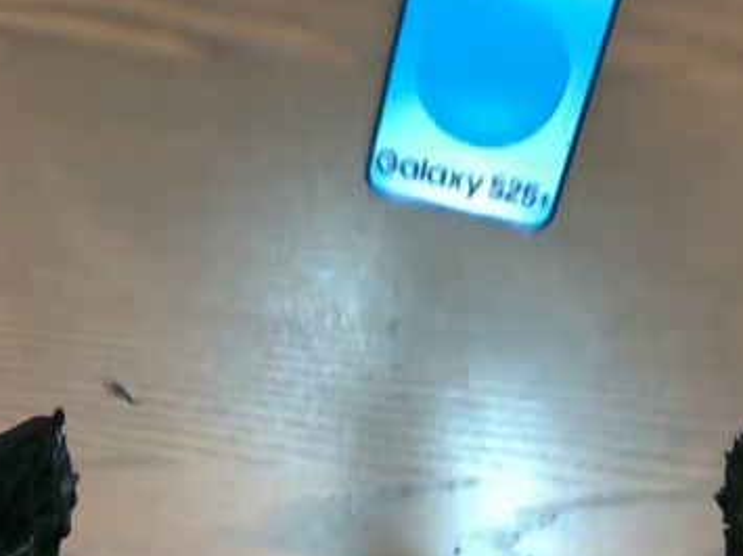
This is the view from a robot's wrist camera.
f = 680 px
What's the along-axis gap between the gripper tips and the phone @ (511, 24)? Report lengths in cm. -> 17.9
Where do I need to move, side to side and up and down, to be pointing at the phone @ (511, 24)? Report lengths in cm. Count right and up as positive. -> (3.7, 2.9)
